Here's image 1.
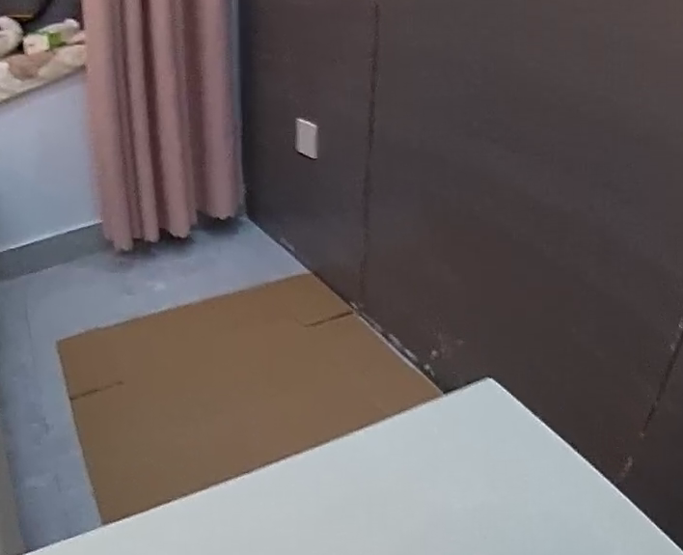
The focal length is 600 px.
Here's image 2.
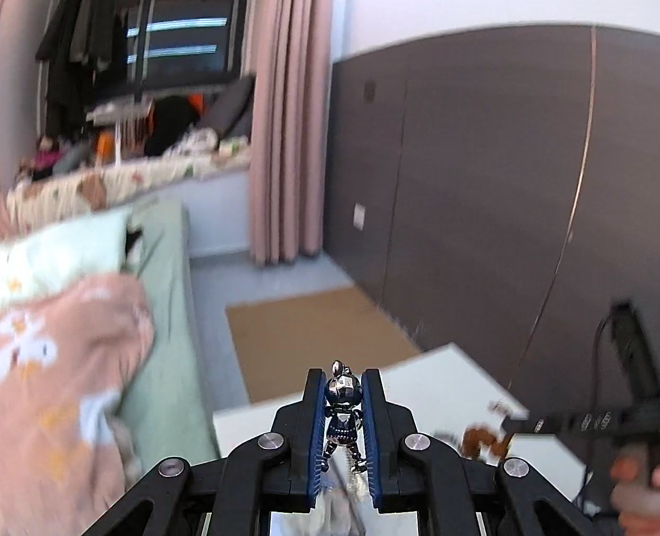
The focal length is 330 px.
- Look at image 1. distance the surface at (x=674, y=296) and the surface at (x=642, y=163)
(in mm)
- approximately 170 mm
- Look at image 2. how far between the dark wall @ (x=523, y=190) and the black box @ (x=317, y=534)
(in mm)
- approximately 856 mm
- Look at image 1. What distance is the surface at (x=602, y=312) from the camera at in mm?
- approximately 772 mm
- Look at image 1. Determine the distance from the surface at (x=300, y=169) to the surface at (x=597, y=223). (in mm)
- approximately 893 mm
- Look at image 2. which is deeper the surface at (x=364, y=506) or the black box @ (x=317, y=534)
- the surface at (x=364, y=506)
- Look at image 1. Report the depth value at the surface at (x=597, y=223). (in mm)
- approximately 758 mm
